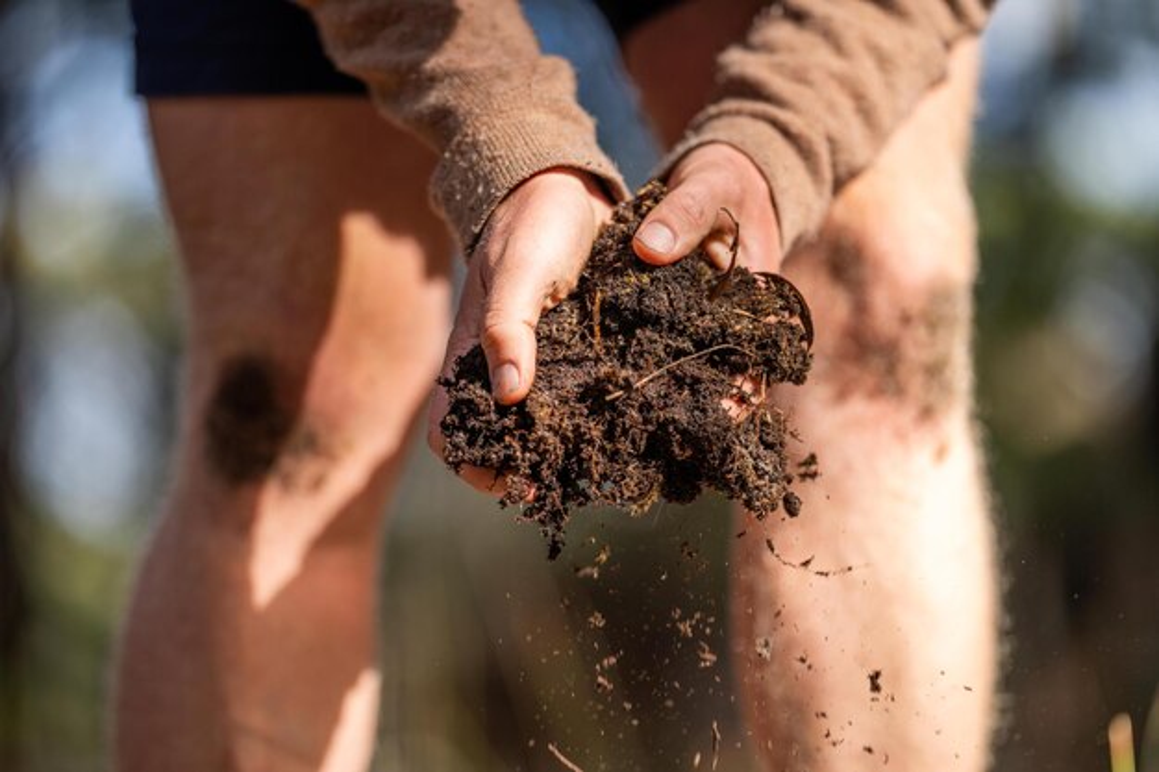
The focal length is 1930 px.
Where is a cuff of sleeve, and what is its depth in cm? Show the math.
Pixel: (511, 165)
Endpoints: (430, 193), (595, 137)
Span in pixels = sqrt((595 - 430)**2 + (193 - 137)**2) = 174 px
Physical span ~ 8.0 cm
Distance = focal length * physical span / span in pixels = 1930 * 8.0 / 174 = 88.7 cm
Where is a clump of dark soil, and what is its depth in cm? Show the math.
Pixel: (643, 387)
Endpoints: (447, 461), (810, 321)
Span in pixels = sqrt((810 - 447)**2 + (461 - 321)**2) = 389 px
Physical span ~ 16.9 cm
Distance = focal length * physical span / span in pixels = 1930 * 16.9 / 389 = 83.8 cm
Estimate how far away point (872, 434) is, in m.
0.97
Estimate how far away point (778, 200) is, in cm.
92.0
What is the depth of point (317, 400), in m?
1.11
